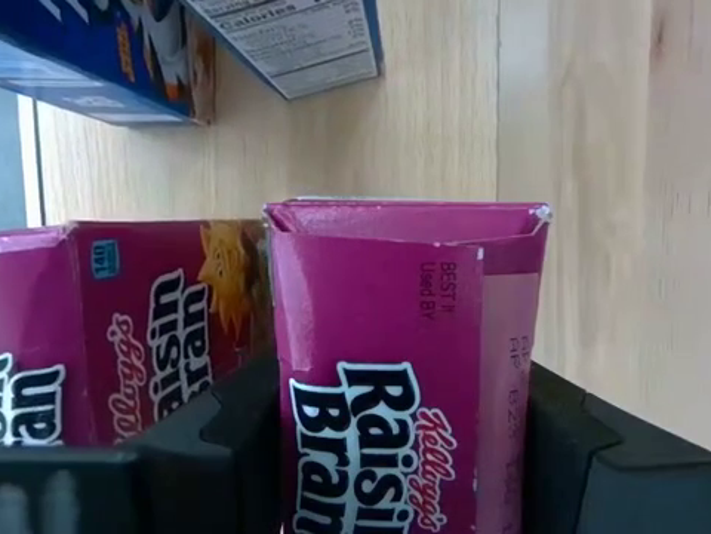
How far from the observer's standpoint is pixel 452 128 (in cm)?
18.8

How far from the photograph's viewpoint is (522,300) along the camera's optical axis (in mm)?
67

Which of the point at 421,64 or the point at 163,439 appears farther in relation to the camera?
the point at 421,64

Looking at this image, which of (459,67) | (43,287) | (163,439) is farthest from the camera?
(459,67)

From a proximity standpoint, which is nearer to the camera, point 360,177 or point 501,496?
point 501,496

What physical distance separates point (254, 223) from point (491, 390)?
0.124 meters

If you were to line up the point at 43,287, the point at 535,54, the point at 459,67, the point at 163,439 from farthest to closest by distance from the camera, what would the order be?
the point at 535,54 → the point at 459,67 → the point at 43,287 → the point at 163,439

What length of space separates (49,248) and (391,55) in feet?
0.489

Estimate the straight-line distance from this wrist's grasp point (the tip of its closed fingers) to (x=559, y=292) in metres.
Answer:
0.153

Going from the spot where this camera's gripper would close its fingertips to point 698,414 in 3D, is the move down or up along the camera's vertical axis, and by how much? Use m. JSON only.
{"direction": "down", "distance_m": 0.051}

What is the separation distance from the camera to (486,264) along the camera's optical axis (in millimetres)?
63

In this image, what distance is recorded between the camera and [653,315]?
0.228 meters

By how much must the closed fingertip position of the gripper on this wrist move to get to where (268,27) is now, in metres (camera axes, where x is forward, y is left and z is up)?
(0.011, 0.030, 0.080)

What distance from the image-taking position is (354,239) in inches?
2.50

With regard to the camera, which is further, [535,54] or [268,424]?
[535,54]

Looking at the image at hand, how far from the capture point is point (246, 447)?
0.058 meters

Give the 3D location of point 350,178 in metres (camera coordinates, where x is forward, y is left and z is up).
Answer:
(0.194, 0.002, 0.035)

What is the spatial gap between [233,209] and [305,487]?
0.149 m

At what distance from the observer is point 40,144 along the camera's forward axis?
8.13 inches

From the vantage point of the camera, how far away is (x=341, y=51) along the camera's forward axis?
0.150 meters

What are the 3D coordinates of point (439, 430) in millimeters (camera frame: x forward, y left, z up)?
(64, -11, -22)

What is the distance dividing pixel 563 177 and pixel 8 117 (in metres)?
1.262

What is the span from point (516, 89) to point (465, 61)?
0.052 m

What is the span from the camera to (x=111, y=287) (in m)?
0.093

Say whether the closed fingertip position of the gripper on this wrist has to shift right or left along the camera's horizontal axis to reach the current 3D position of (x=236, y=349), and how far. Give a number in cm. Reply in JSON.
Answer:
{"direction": "left", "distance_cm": 4.4}

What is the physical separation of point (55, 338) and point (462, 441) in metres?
0.070

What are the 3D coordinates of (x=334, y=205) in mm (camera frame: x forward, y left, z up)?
(67, 3, 9)
